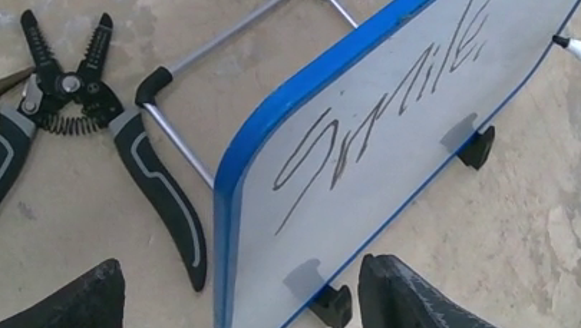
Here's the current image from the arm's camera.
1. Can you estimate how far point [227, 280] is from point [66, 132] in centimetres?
18.2 centimeters
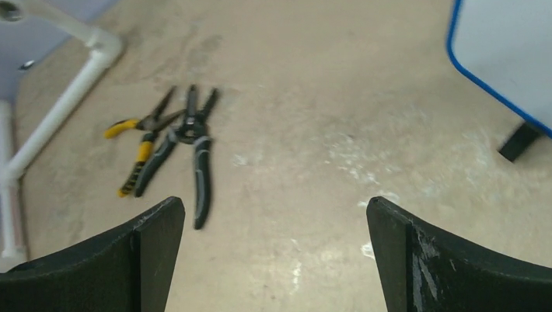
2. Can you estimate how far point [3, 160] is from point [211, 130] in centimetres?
53.1 centimeters
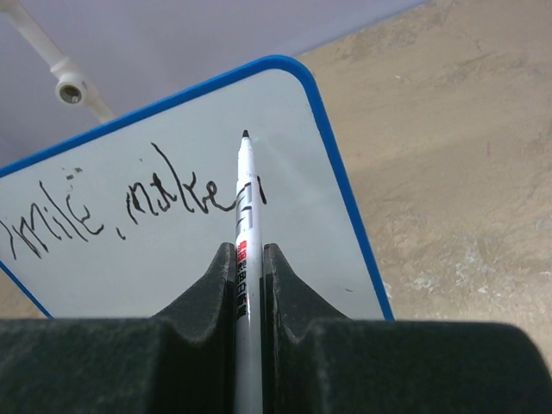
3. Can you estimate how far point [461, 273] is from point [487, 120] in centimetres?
16.3 centimeters
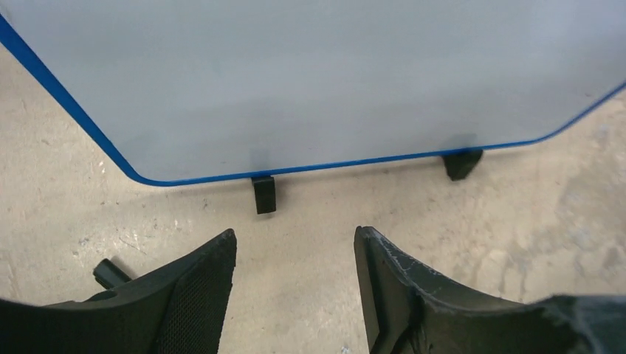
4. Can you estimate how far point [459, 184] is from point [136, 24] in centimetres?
23.7 centimeters
